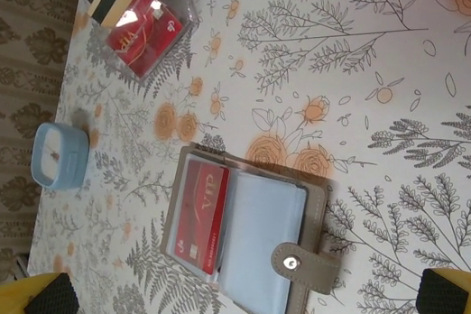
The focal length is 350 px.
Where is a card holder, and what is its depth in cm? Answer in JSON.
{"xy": [288, 265], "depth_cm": 20.6}
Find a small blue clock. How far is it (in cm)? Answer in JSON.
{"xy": [61, 144], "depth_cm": 46.9}
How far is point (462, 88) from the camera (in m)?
0.18
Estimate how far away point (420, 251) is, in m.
0.18
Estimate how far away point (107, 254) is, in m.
0.42
